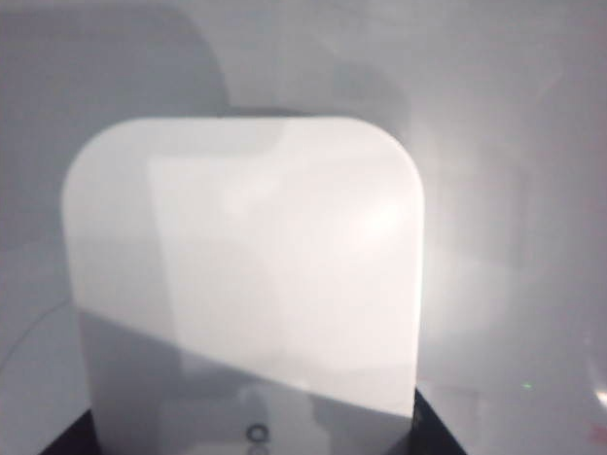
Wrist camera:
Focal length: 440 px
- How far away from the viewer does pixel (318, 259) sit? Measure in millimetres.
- Roughly 84 millimeters
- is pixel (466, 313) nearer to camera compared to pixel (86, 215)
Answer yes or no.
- No
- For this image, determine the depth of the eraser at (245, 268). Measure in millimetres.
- Roughly 83 millimeters
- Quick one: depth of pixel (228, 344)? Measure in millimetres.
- Roughly 87 millimeters
